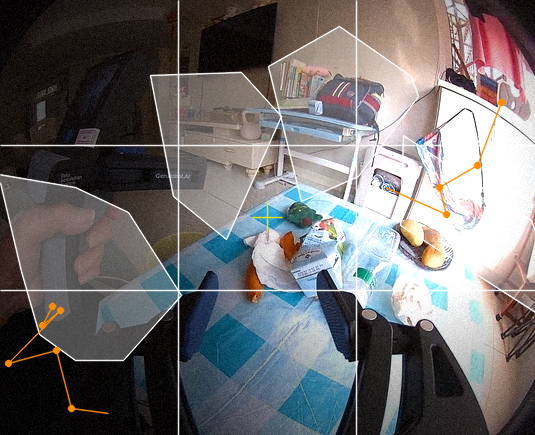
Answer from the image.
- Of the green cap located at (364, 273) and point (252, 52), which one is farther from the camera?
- Point (252, 52)
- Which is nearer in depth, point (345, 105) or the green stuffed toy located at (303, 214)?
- The green stuffed toy located at (303, 214)
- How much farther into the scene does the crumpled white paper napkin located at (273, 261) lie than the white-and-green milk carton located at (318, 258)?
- 2.9 in
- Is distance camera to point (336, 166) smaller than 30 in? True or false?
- False
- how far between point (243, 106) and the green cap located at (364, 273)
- 81.2 in
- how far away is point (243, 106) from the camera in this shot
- 71.7 in
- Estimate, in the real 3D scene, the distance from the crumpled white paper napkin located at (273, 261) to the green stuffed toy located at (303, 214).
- 4.9 in
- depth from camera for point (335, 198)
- 19.0 in
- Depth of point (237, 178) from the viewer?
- 64.5 in
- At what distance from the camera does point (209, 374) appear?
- 6.2 in
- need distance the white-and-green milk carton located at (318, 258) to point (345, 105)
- 37.8 in
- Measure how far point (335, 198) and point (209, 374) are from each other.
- 17.6 in
